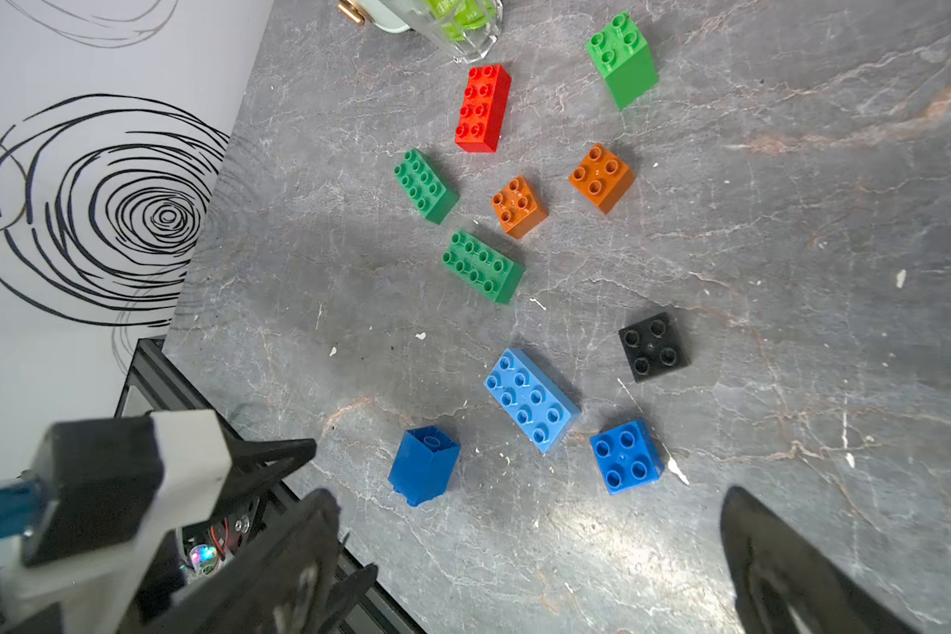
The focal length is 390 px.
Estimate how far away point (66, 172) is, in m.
0.504
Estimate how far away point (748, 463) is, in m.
0.217
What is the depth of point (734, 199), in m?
0.242
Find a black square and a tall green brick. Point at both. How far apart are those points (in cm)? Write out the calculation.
Black square: pixel (651, 341), depth ≈ 23.3 cm
Tall green brick: pixel (616, 46), depth ≈ 25.4 cm
Gap in the image plane ≈ 17.7 cm
Depth gap = 25.4 − 23.3 = 2.1 cm
Distance = √(gap in the image plane² + depth gap²) = √(17.7² + 2.1²) = 17.8 cm
